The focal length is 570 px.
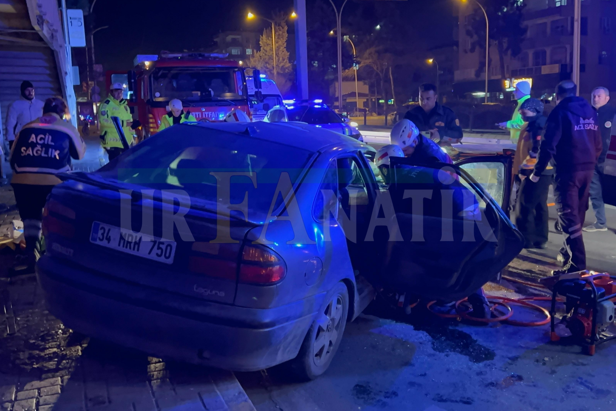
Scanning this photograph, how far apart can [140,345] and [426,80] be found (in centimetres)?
6396

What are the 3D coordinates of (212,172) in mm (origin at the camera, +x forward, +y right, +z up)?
(3619, -612, 210)

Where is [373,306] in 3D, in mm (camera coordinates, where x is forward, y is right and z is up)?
(4852, 565, -864)

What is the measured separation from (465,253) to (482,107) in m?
39.4

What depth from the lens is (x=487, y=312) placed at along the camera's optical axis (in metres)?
4.56

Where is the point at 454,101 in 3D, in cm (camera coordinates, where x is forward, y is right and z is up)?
(4791, 1244, 883)

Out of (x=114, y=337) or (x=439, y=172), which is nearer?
(x=114, y=337)

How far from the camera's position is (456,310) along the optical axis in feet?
15.5

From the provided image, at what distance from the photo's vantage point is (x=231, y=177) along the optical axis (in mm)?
3535

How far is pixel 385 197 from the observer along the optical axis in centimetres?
412

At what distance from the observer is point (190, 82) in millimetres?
12156

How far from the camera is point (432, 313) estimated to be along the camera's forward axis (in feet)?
15.4

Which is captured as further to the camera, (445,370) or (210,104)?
(210,104)

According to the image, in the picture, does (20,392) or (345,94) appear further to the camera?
(345,94)

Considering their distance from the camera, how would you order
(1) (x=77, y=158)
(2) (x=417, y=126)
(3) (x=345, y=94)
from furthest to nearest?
(3) (x=345, y=94)
(2) (x=417, y=126)
(1) (x=77, y=158)

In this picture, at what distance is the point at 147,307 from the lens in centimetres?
294

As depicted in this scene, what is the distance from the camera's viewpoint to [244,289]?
2859 millimetres

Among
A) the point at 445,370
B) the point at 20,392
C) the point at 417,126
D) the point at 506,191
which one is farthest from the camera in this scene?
the point at 417,126

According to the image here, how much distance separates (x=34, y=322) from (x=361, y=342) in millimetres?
2346

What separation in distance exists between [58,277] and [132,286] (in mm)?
515

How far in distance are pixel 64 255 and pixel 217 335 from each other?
1.07 m

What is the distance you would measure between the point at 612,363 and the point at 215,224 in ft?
9.32

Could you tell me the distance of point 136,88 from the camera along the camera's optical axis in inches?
493
